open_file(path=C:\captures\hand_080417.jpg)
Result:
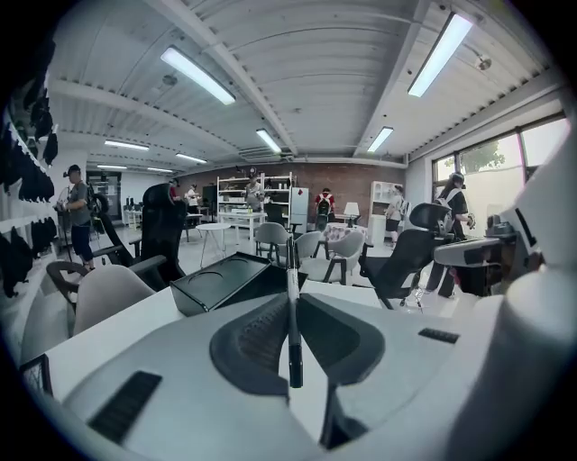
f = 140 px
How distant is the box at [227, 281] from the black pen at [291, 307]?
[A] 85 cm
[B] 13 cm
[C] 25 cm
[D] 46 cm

C

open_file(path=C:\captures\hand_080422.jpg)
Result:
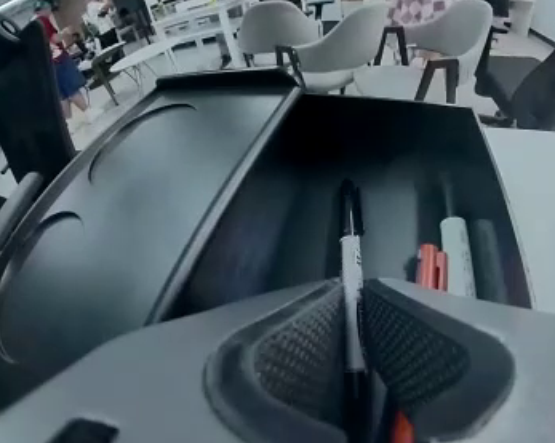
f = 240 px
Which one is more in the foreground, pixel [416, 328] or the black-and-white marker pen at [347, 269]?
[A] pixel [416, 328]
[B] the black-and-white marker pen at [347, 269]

A

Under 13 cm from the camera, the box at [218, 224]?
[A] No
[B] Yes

B

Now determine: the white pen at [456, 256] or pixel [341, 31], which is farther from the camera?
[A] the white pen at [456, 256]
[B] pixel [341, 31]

B

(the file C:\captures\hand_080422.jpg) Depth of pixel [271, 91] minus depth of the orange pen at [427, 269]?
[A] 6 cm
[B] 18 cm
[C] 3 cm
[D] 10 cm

C

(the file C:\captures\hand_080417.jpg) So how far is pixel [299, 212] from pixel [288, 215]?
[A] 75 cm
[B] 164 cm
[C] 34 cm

C

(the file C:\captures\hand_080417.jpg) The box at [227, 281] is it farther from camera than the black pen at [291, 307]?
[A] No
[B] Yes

B

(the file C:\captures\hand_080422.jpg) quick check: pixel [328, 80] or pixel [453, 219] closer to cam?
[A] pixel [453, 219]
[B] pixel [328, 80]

A

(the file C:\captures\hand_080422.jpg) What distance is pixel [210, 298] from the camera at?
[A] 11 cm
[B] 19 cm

A

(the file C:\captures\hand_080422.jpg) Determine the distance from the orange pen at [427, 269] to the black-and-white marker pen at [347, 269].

4 cm

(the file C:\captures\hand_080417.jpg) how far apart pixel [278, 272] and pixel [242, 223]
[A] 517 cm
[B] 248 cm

B

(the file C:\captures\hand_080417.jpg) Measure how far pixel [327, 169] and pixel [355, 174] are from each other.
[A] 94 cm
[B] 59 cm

A

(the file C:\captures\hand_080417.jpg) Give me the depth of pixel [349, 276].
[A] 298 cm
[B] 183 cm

B

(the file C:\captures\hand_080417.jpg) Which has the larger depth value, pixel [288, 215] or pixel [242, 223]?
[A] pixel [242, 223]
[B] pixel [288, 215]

B

